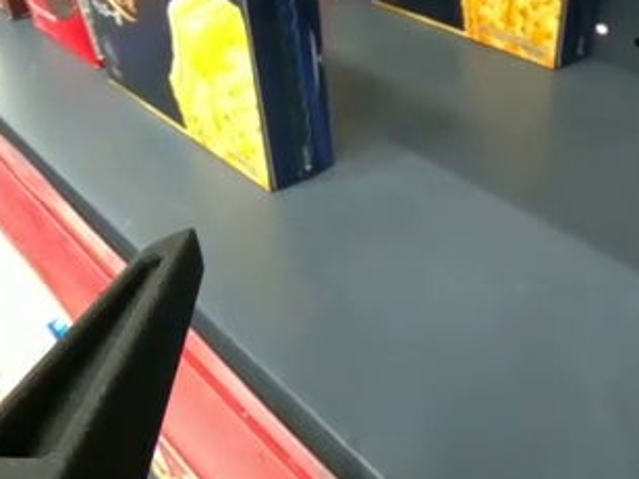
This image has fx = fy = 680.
measured depth of the spot at [368, 249] - 27 cm.
the grey shelf board at [546, 359] camera distance - 22 cm.
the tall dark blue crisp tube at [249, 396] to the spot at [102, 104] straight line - Tall dark blue crisp tube not found.
